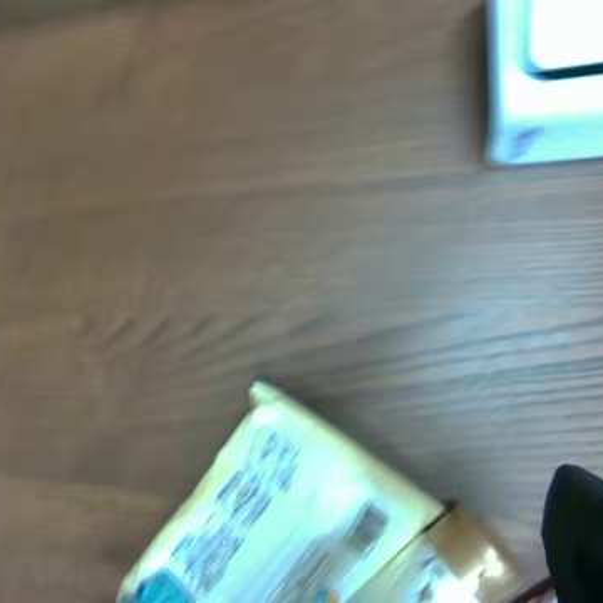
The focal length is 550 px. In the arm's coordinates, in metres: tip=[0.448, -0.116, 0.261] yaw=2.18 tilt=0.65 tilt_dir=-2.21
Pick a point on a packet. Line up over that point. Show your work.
Packet: at (300, 513)
Going straight down, the gripper lands at: (346, 420)
Offset right in the image ~ -0.026 m
Offset up in the image ~ -0.054 m
Image right, in the arm's axes = (cos(yaw), sin(yaw)) = (cos(2.18), sin(2.18)) = (-0.572, 0.820)
Image up, in the arm's axes = (-sin(yaw), cos(yaw)) = (-0.820, -0.572)
Move = offset right * image right + offset up * image up = -0.026 * (-0.572, 0.820) + (-0.054) * (-0.820, -0.572) = (0.059, 0.010) m
Target = tip + move = (0.448, -0.116) + (0.059, 0.010) = (0.507, -0.106) m
Length of the move = sqrt(0.059**2 + 0.010**2) = 0.060 m
Lined up already (within 0.02 m)? 0.060 >= 0.02, so no
